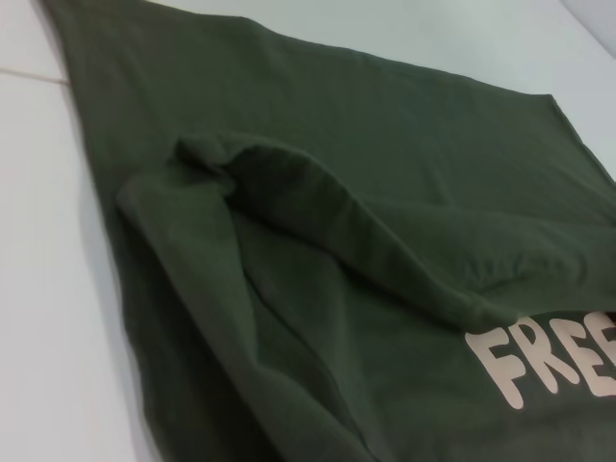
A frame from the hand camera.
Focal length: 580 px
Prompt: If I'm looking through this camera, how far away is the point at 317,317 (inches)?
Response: 10.0 in

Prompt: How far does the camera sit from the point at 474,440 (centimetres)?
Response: 25.5 cm

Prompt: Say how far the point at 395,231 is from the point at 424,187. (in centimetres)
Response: 6.5 cm

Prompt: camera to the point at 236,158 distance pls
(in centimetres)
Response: 25.3 cm

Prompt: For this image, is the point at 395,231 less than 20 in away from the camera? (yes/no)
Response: Yes

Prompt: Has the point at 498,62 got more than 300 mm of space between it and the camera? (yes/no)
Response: Yes

